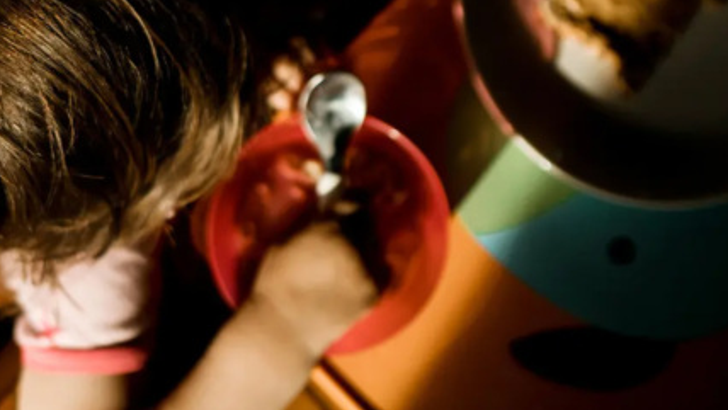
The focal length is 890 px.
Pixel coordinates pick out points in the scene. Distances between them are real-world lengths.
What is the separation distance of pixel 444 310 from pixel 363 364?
7 centimetres

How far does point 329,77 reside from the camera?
1.99 ft

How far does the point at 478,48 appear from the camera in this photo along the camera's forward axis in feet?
1.93

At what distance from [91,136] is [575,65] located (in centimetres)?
34

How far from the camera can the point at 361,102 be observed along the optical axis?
1.98 ft

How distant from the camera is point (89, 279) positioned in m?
0.65

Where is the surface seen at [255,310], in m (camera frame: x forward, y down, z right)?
(0.62, 0.07, -0.07)

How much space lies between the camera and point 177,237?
2.40ft

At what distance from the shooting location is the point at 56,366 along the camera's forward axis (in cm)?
64

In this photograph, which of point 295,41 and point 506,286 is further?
point 295,41

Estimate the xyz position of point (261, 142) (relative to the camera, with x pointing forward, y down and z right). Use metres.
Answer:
(0.63, -0.04, -0.07)

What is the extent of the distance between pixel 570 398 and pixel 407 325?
0.12 meters

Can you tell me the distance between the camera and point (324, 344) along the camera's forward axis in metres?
0.60

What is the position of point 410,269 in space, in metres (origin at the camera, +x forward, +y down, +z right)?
(0.62, 0.04, 0.03)

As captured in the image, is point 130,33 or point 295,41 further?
point 295,41

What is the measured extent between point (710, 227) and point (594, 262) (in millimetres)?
81

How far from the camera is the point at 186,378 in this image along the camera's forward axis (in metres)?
0.67

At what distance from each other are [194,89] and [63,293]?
0.61ft

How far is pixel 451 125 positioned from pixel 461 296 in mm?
120

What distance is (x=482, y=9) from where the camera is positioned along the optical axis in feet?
1.96
